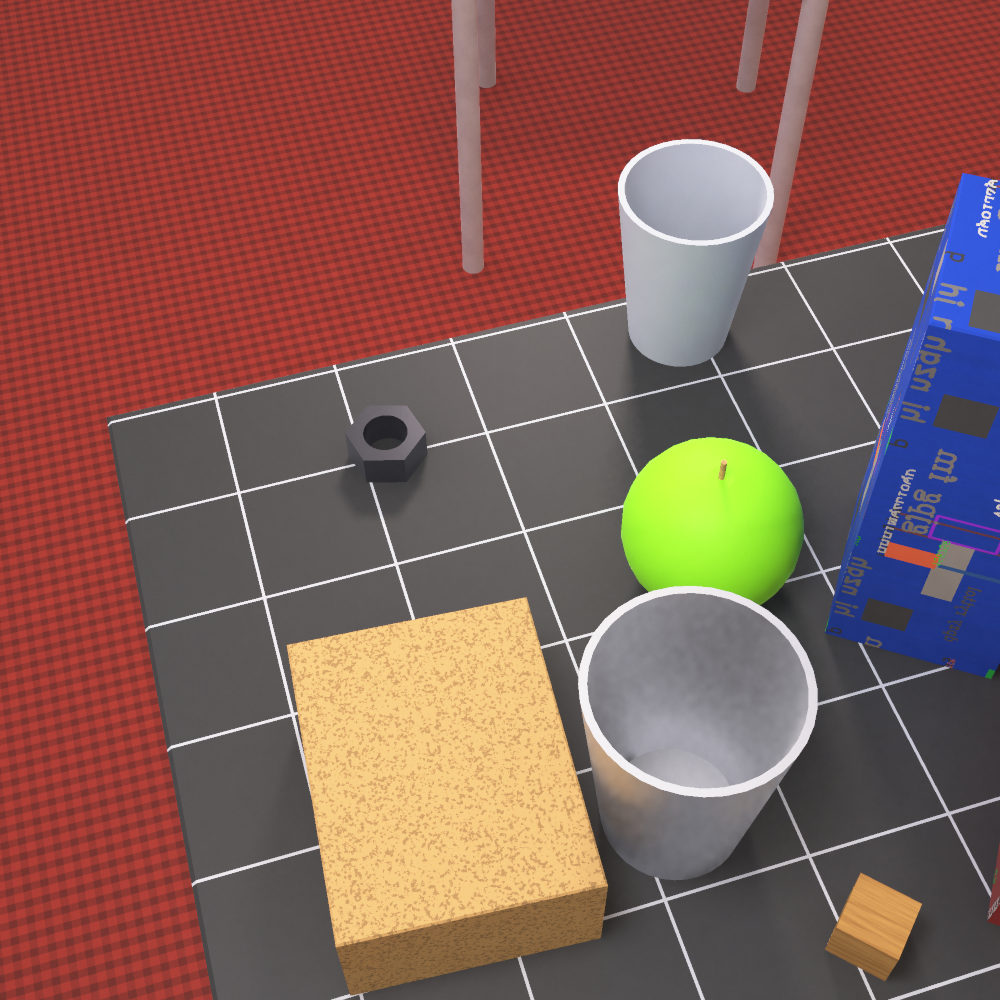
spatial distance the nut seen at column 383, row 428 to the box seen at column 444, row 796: 21.4 centimeters
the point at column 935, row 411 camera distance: 48.8 centimeters
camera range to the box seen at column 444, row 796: 51.4 centimeters
